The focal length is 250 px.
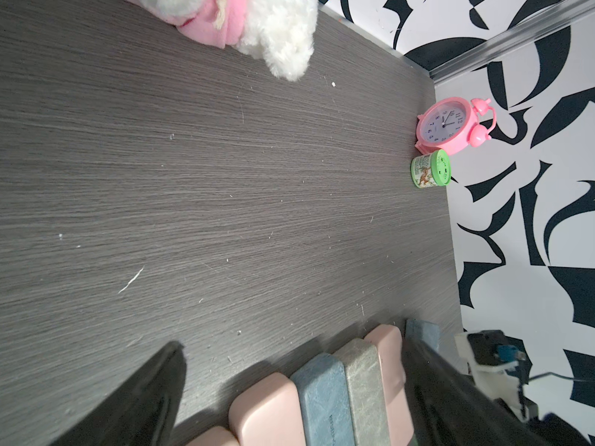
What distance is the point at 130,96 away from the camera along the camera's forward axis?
0.682 ft

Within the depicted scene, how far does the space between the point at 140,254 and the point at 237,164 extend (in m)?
0.125

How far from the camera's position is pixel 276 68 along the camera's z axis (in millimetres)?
240

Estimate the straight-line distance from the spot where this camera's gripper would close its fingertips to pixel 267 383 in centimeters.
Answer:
20.3

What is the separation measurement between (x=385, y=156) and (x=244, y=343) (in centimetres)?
38.1

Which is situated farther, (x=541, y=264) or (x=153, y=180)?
(x=541, y=264)

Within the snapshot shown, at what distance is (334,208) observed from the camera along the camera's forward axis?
368 millimetres

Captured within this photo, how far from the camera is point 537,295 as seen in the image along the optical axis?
58.4 cm

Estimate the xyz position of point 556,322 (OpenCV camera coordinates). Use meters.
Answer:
(0.560, 0.201, 0.564)

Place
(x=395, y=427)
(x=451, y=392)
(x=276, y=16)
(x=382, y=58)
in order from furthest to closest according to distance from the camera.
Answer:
(x=382, y=58), (x=395, y=427), (x=276, y=16), (x=451, y=392)

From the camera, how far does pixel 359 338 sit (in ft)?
1.250

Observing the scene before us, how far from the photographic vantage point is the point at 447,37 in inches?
21.88

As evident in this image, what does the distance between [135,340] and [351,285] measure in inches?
10.95

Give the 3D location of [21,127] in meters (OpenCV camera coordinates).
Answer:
(-0.192, -0.062, 0.165)

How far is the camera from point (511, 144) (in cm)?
59.5

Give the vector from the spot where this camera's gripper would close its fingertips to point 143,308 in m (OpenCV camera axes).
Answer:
(-0.126, 0.019, 0.110)

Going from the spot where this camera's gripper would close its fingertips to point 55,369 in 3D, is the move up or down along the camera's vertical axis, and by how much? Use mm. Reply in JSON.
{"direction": "down", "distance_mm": 48}

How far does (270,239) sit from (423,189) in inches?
16.41

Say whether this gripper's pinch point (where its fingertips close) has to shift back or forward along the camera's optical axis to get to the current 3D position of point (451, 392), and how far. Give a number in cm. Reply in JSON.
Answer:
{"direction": "back", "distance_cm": 2.6}

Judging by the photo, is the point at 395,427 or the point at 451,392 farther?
the point at 395,427

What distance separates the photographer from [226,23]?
212 mm

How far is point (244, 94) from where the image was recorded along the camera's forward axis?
282 mm

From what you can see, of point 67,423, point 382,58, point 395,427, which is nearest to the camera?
point 67,423

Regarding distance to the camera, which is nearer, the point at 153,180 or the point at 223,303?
the point at 153,180

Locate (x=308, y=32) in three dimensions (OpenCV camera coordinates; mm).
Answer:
(11, -174, 238)

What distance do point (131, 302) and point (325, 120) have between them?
320 millimetres

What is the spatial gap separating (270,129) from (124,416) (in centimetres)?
28.5
